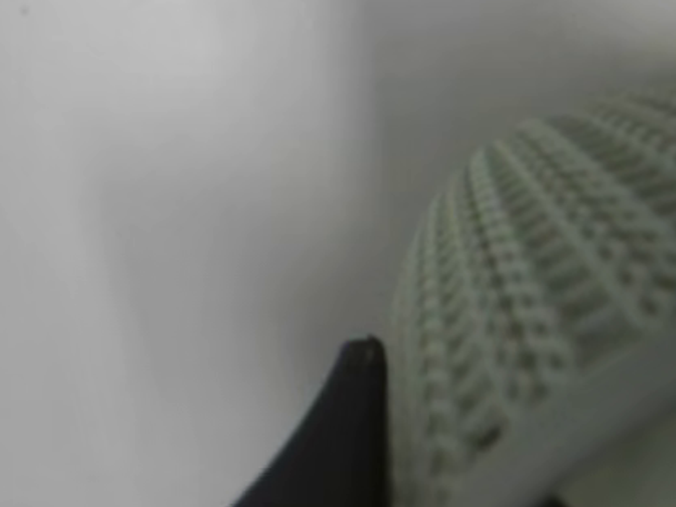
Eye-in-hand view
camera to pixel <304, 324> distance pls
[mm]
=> 197 mm.
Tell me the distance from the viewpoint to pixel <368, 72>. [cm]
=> 17 cm.
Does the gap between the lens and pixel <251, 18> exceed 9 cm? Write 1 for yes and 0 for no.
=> 1
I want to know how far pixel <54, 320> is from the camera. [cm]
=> 19 cm.
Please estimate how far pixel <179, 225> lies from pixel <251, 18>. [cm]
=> 5 cm.
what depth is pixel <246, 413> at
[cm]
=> 21 cm.
